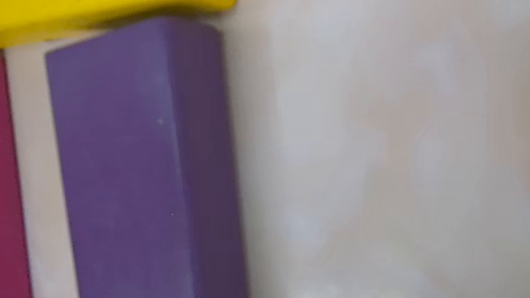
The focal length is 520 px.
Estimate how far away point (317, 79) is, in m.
0.084
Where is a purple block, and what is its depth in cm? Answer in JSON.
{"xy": [141, 110], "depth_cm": 8.3}
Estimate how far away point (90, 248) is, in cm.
9.2
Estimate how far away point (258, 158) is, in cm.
9.2
